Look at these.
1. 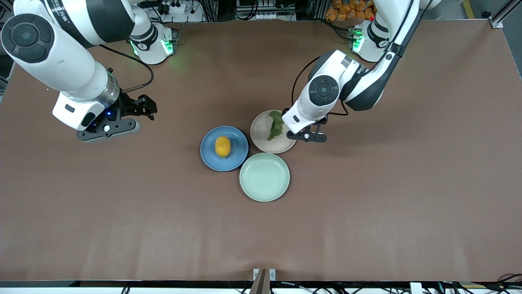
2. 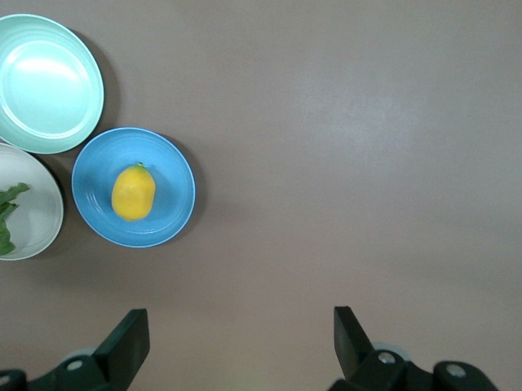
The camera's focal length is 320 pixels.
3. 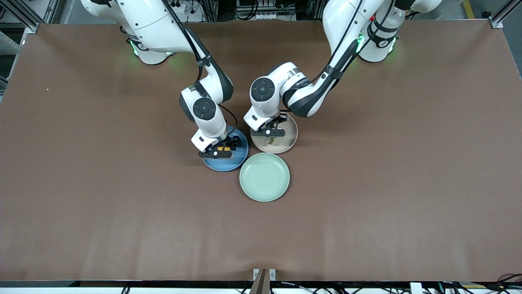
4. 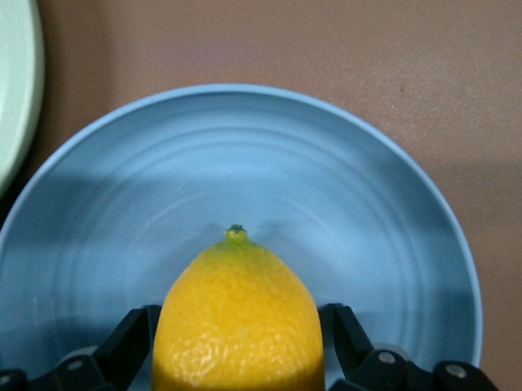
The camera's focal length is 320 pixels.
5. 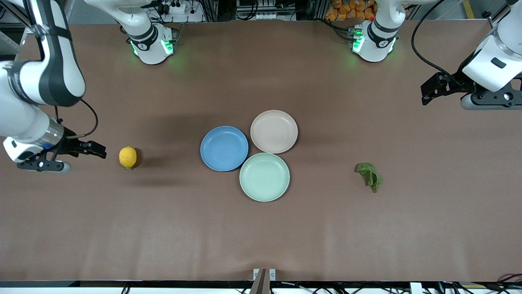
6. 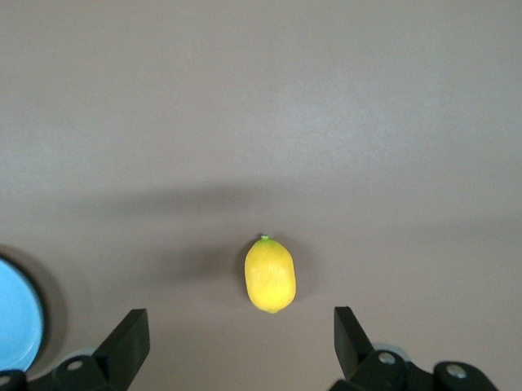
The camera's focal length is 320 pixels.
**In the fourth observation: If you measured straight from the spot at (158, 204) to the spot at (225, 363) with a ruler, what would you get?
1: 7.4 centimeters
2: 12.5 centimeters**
1

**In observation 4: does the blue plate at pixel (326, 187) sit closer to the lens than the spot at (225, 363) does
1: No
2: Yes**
1

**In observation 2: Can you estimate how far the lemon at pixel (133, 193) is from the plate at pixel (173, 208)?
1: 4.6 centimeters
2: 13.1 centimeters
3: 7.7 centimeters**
3

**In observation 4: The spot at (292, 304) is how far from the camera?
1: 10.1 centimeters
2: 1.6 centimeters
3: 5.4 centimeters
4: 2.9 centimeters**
1

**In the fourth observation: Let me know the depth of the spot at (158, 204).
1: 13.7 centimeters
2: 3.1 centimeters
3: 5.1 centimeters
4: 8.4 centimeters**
1

